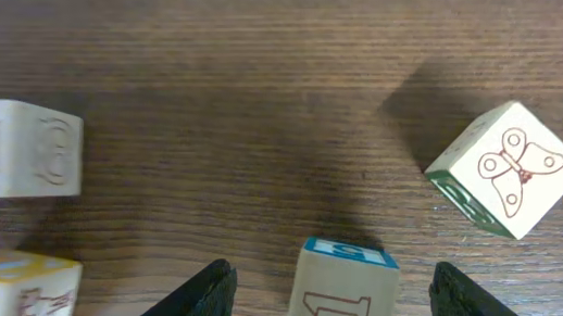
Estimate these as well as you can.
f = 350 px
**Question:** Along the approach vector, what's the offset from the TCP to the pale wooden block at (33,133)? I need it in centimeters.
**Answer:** 4cm

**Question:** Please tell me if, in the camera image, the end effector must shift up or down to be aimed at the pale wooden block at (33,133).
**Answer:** up

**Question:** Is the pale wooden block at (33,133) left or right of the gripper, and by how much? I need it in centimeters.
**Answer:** 10cm to the left

